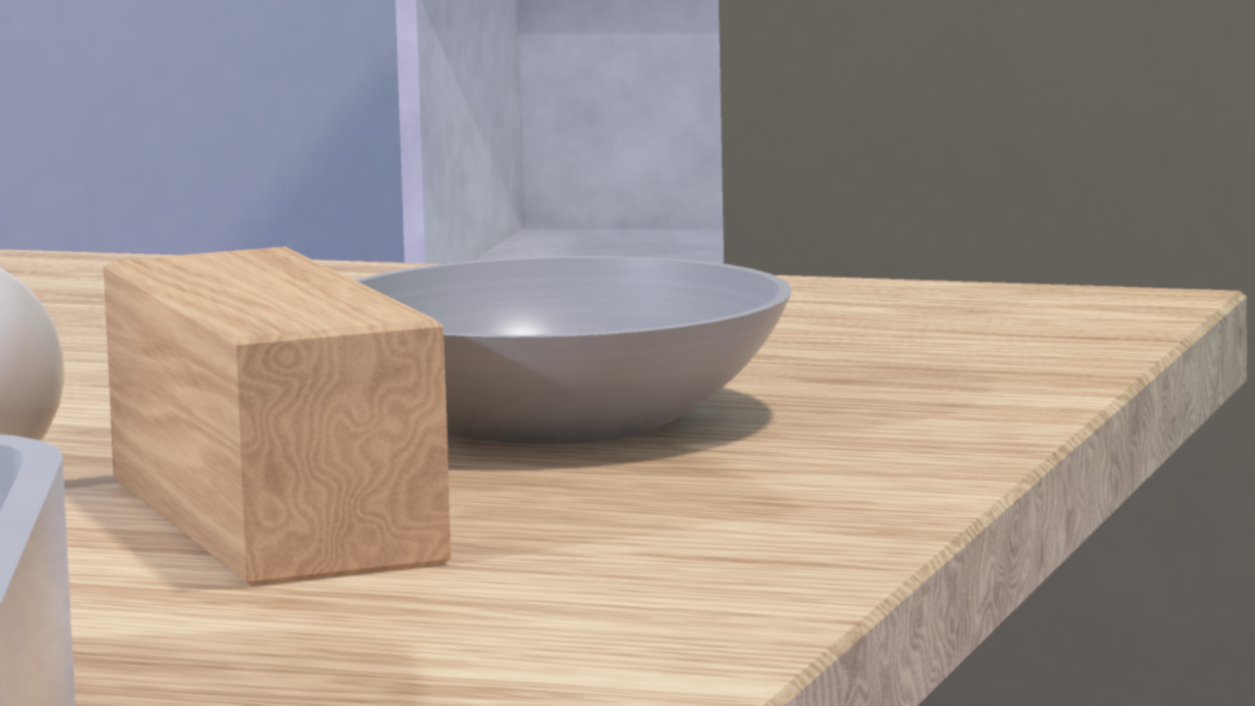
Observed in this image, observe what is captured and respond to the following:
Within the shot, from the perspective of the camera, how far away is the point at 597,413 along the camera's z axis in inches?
38.57

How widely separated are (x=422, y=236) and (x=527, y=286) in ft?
4.983

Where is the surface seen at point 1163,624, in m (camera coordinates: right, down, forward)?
(0.277, 0.140, 2.031)

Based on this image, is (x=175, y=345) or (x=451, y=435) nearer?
(x=175, y=345)

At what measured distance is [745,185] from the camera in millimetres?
2064

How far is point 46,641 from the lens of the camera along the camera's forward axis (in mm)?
710

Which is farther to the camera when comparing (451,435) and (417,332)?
(451,435)

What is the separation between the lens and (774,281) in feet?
3.379

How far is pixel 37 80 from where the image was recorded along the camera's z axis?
3462 mm

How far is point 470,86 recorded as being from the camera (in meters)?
2.700

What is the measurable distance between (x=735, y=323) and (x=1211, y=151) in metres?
1.037

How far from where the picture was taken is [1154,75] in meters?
1.980

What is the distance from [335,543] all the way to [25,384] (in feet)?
0.394

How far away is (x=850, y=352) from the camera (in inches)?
43.76

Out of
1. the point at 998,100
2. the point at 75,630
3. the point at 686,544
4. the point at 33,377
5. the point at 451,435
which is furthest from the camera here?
the point at 998,100

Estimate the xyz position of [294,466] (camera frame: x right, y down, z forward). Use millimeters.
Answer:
(-72, 25, 854)

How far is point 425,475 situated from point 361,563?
0.024 metres

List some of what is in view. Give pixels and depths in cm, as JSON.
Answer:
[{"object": "block", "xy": [279, 413], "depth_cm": 85.0}]
